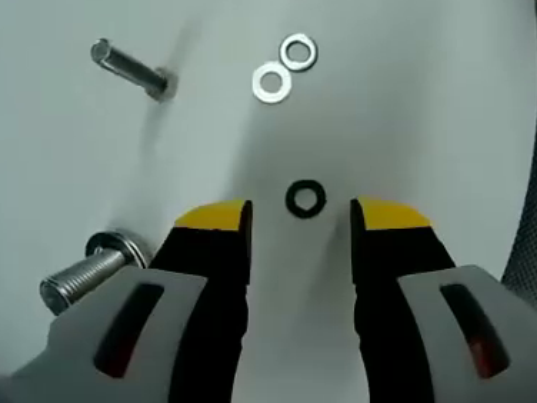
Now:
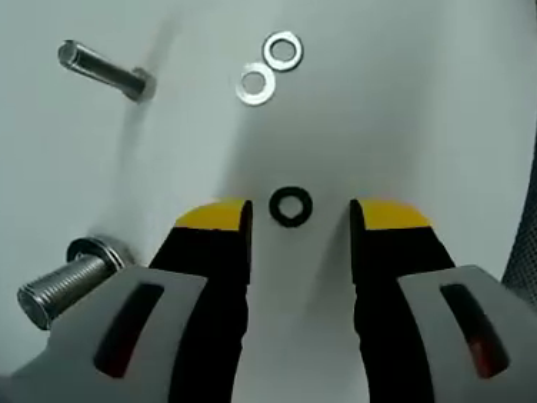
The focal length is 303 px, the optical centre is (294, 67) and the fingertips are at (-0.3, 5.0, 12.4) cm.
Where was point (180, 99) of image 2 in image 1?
[200, 97]
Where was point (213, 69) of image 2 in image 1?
[232, 69]
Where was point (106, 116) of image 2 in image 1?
[126, 115]
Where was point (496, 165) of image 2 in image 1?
[496, 164]
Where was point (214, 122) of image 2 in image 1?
[231, 120]
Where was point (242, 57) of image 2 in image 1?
[259, 58]
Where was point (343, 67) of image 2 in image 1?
[354, 68]
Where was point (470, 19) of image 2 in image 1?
[472, 23]
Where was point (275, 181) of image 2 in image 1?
[291, 175]
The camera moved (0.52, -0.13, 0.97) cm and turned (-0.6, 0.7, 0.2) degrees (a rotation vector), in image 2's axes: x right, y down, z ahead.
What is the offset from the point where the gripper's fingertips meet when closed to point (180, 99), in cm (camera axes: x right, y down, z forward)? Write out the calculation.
Same point in image 1: (200, 97)
Lens distortion: too large to triangulate
Depth ≈ 13.7 cm
Right of the camera ≈ -5.4 cm
Down from the camera ≈ 1.5 cm
From the fingertips = (right, down, depth) − fingertips = (-5.4, 1.5, 13.7) − (-0.3, 5.0, 12.4) = (-5.1, -3.5, 1.3) cm
Would closing now pinch that exact spot? no
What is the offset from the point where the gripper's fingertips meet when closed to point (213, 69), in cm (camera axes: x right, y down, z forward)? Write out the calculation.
Same point in image 1: (232, 69)
Lens distortion: small
Without the rotation = (232, 69) rotated by (0.6, -0.7, -0.2) degrees = (228, 66)
Shift in x = 228 − 213 = 15 px
Pixels from centre = 228 − 294 = -66 px
Depth = (focal length × move right − pixels from centre × move ahead) / shift = (303 × 0.52 − (-66) × 0.97) / 15 = (157.56 − (-64.02)) / 15 = 221.58 / 15 = 14.8 cm
Right of the camera = (x − centre x) × depth / focal length = (213 − 294) × 14.8 / 303 = -4.0 cm
Down from the camera = (y − centre y) × depth / focal length = (69 − 67) × 14.8 / 303 = 0.1 cm
From the fingertips = (right, down, depth) − fingertips = (-4.0, 0.1, 14.8) − (-0.3, 5.0, 12.4) = (-3.7, -4.9, 2.4) cm
Would closing now pinch that exact spot? no
